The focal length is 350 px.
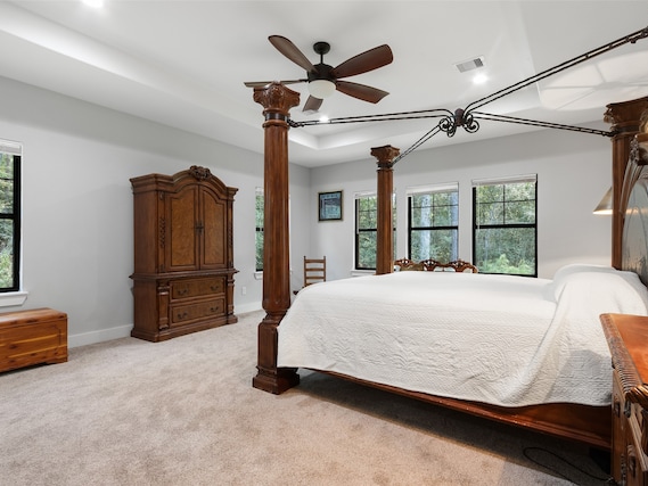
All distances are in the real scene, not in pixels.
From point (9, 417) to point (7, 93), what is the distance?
9.47ft

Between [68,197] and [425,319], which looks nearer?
[425,319]

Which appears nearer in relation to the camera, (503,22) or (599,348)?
(599,348)

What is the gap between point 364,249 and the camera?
20.6 feet

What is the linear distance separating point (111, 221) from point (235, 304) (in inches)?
81.6

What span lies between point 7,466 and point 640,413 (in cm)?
257

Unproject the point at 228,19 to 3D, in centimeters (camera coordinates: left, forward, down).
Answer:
(74, 277, -174)

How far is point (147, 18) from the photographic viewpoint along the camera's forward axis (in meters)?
2.79

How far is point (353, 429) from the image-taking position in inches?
81.3

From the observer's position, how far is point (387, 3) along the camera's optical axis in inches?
100

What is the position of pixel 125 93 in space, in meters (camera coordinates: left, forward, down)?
(2.01, 3.66, -1.52)

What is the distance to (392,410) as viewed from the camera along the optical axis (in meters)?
2.30

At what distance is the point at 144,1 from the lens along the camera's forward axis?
2.61 metres

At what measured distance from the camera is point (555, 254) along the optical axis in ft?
14.5

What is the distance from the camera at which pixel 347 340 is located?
2.26 metres

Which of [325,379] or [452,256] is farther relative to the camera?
[452,256]

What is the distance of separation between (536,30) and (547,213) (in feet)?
8.91

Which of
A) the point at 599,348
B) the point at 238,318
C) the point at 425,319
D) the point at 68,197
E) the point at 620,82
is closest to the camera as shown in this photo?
the point at 599,348

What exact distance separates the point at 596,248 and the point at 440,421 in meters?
3.47

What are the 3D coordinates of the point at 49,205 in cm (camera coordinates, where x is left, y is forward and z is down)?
(276, 365, -38)

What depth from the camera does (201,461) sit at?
179cm

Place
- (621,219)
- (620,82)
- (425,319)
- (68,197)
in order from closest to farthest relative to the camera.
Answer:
(425,319) → (621,219) → (620,82) → (68,197)

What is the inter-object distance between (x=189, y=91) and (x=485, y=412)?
3.97 meters
